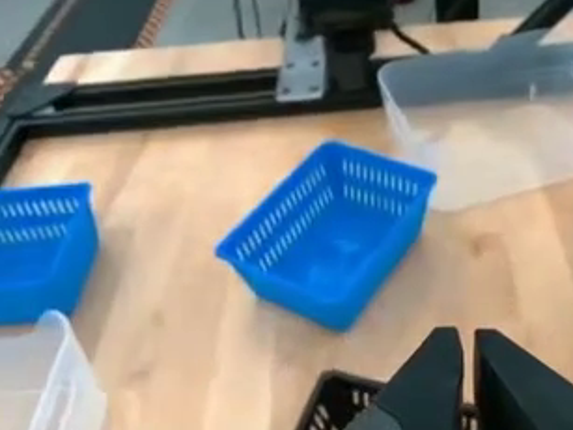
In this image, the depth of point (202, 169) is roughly 63.5 centimetres.
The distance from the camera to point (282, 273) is 51.0 centimetres.
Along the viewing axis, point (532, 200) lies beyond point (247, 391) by 7.8 centimetres.
